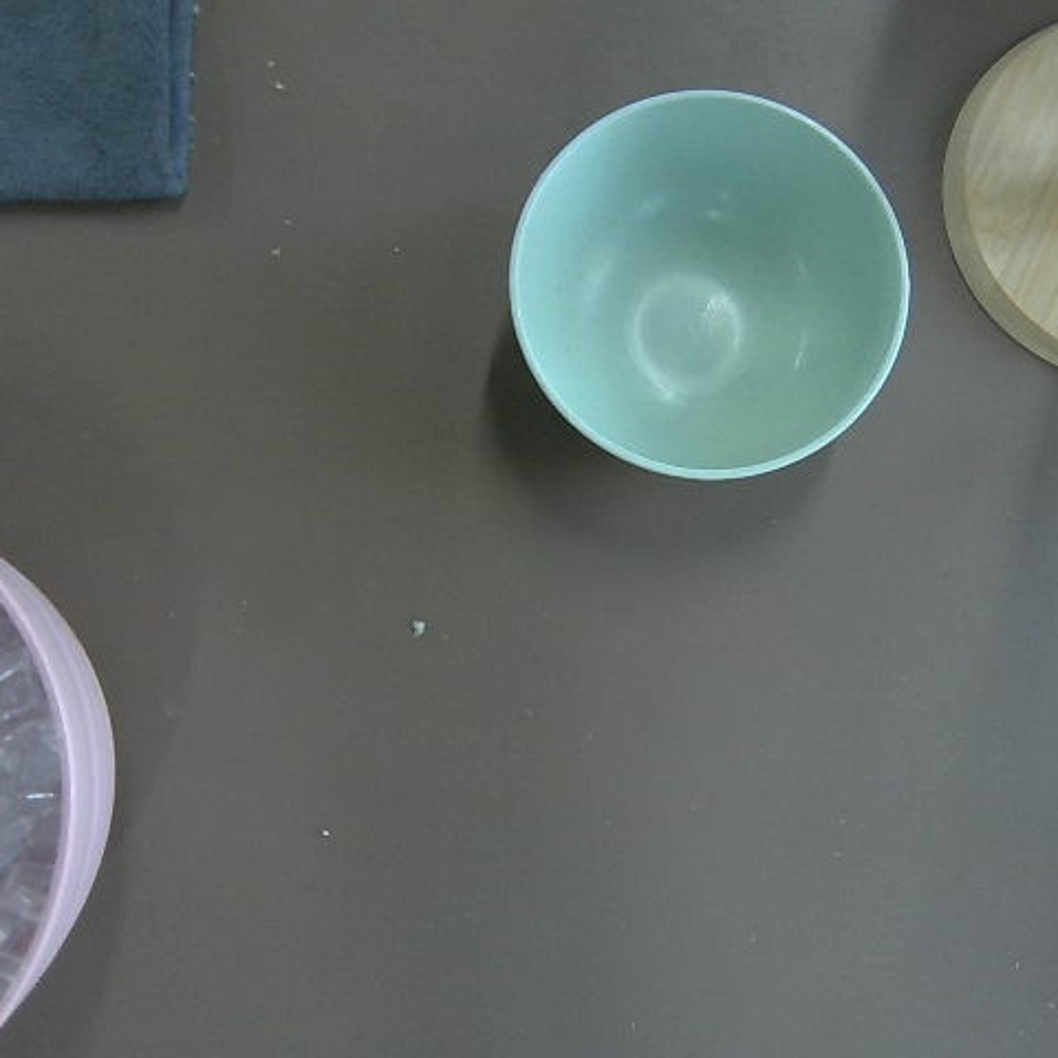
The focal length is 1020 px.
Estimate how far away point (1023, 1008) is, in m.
0.38
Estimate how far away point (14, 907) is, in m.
0.31
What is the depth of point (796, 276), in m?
0.38
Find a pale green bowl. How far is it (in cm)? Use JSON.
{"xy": [713, 285], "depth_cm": 38.8}
